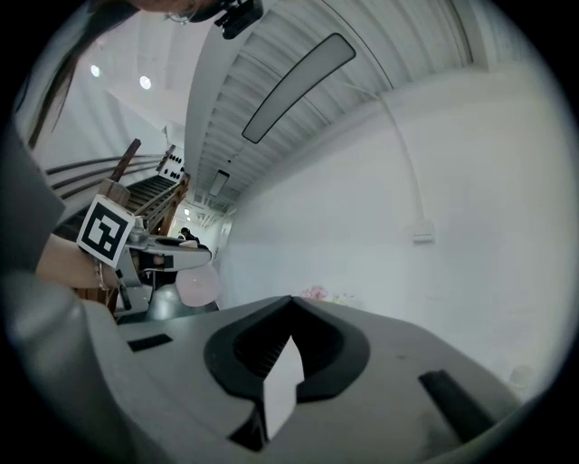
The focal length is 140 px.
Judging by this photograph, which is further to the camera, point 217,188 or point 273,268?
point 217,188

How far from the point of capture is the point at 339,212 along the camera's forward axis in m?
0.831

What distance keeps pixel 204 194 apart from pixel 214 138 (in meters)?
2.126

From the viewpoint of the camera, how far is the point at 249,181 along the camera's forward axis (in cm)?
272.7

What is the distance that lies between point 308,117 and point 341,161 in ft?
2.490

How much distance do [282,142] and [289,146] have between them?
11.0 cm

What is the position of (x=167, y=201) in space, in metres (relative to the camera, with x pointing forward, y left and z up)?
(1.698, 1.946, 0.429)

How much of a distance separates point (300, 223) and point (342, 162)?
573 millimetres

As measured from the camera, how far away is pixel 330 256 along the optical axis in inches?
30.90

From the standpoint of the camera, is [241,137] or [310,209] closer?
[310,209]

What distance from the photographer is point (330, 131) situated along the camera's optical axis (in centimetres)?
117.8

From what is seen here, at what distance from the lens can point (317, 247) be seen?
0.884m

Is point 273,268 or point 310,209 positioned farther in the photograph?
point 273,268

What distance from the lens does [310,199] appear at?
1.089m

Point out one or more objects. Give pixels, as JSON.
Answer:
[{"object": "held bottle", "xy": [197, 288]}]

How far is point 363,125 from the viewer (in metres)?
0.867

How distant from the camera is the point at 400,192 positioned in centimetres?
56.7

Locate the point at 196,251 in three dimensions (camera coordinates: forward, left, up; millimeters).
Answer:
(173, 137, -33)
